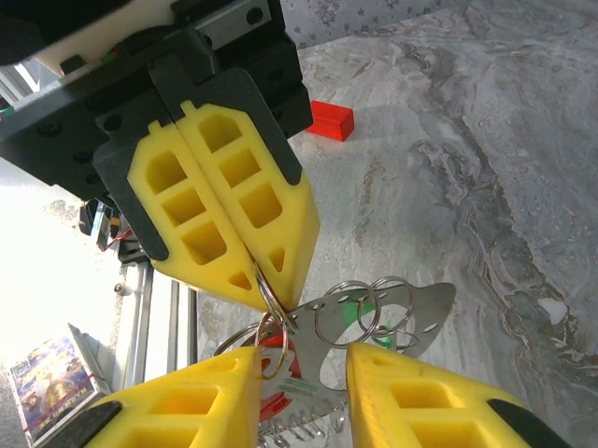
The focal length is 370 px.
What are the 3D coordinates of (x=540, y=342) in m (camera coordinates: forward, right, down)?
(0.270, 0.179, 0.088)

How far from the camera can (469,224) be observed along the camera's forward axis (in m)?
0.34

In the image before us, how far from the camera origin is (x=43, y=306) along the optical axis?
38.3 centimetres

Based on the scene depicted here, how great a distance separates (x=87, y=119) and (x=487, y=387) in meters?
0.13

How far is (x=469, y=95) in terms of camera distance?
1.503 feet

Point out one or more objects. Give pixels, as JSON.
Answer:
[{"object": "flat metal tag", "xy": [422, 309]}]

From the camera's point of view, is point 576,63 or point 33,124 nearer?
point 33,124

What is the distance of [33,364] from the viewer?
1.040 ft

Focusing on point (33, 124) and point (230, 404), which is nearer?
point (230, 404)

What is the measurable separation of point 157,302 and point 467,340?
282 mm

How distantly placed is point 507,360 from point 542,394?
2.8 cm

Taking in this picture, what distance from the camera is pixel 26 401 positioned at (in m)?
0.30

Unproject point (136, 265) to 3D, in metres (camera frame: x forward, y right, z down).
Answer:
(0.393, -0.177, 0.045)

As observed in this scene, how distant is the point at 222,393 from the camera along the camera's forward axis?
68 mm

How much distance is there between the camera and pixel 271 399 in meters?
0.12

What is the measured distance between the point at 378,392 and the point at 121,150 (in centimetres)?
9.5

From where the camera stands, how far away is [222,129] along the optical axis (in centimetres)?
11.1

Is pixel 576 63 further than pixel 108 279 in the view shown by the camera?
Yes
